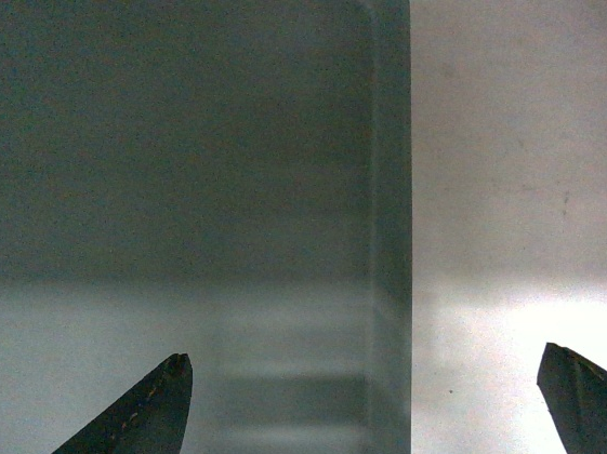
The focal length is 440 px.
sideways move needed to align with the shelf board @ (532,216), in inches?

right 2.1 inches

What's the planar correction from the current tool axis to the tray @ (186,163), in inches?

left 2.0 inches, then up 1.3 inches

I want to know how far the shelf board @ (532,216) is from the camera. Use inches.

approx. 5.1 inches

